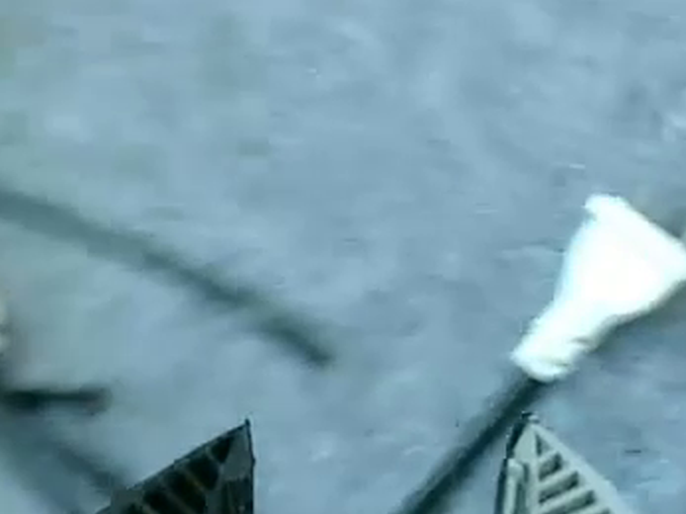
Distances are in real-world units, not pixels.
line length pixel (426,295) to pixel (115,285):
0.076 m.
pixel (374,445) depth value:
0.202 m.
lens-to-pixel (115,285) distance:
0.216 m.
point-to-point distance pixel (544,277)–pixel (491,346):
0.019 m.
